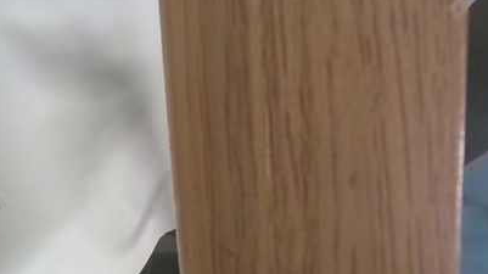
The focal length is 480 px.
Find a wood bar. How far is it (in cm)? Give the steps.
Location: (315, 37)
Opposite edges: (175, 189), (459, 189)
Apparent span = 459 - 175 = 284 px
Actual span ≈ 3.1 cm
Distance = focal length · actual span / apparent span = 480 · 3.1 / 284 = 5.2 cm
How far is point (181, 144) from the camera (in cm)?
5.3
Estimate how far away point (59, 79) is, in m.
0.28
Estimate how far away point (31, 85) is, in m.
0.26
